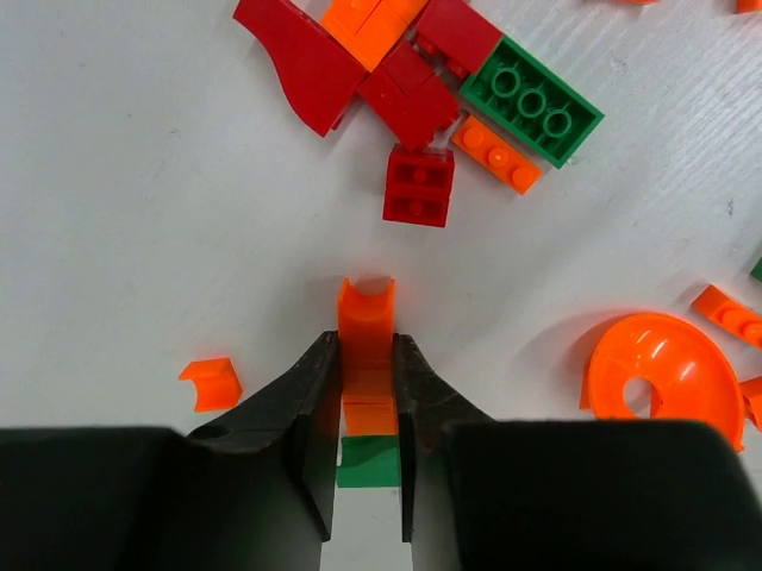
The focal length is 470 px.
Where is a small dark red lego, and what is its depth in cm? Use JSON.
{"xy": [419, 175], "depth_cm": 11.0}
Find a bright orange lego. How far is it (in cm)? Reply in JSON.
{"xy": [216, 380], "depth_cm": 16.5}
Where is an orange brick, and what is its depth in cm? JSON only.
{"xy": [712, 303], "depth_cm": 13.1}
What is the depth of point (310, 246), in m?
0.143
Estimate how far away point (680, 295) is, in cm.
13.7
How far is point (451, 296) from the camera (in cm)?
14.6
